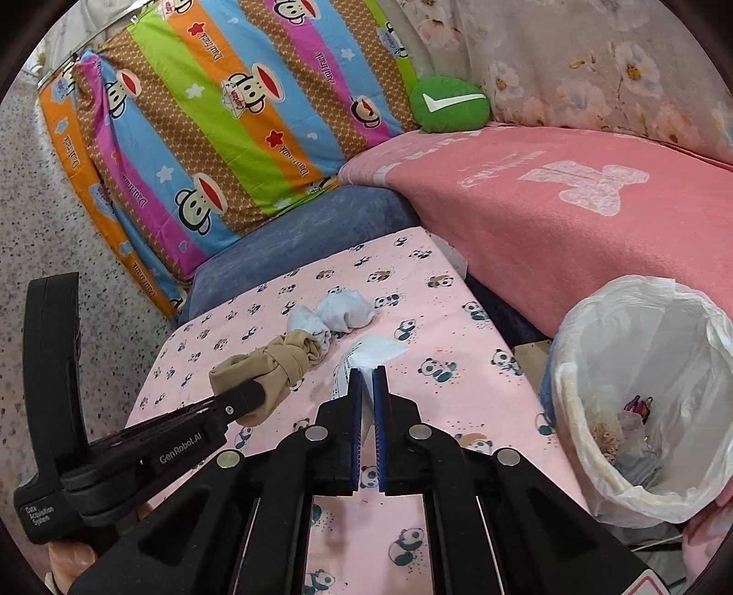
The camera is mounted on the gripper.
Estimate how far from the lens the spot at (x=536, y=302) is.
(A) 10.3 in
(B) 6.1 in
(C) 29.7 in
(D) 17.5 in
D
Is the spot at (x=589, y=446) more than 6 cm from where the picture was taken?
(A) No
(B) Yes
B
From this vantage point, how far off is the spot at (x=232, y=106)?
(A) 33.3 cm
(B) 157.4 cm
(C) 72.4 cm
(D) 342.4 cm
C
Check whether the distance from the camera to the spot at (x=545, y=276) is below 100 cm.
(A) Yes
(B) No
A
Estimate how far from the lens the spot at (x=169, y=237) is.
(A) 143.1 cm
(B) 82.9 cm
B
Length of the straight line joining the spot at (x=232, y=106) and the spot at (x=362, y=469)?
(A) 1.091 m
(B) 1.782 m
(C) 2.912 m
A
